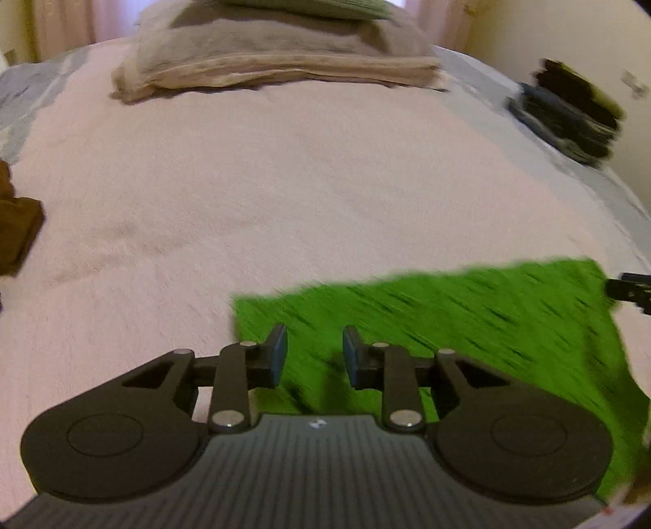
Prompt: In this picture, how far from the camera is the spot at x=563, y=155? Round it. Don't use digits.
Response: Sixty-one centimetres

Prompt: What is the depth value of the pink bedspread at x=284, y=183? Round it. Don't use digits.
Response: Thirty-two centimetres

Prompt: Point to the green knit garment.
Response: x=468, y=325

